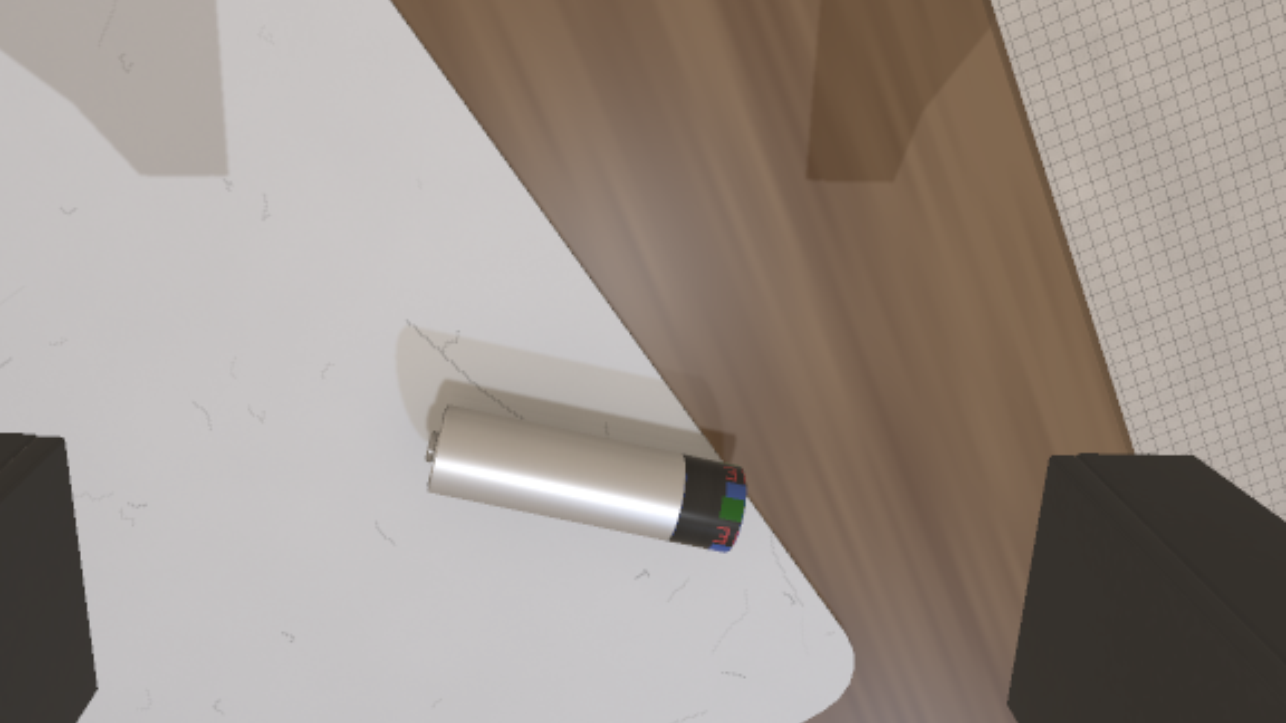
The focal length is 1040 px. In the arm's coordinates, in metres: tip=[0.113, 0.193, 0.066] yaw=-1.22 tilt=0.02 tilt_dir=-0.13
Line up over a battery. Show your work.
Battery: at (586, 478)
Going straight down, the gripper lands at: (557, 278)
Offset right in the image ≈ 0.005 m
Offset up in the image ≈ -0.029 m
Image right, in the arm's axes = (cos(yaw), sin(yaw)) = (cos(-1.22), sin(-1.22)) = (0.344, -0.939)
Image up, in the arm's axes = (-sin(yaw), cos(yaw)) = (0.939, 0.344)
Move = offset right × image right + offset up × image up = 0.005 × (0.344, -0.939) + (-0.029) × (0.939, 0.344) = (-0.026, -0.015) m
New position = tip + move = (0.113, 0.193) + (-0.026, -0.015) = (0.087, 0.178) m
Distance to move = √((-0.026)² + (-0.015)²) = 0.030 m
Lined up before moving (within 0.02 m)? 0.030 ≥ 0.02, so no
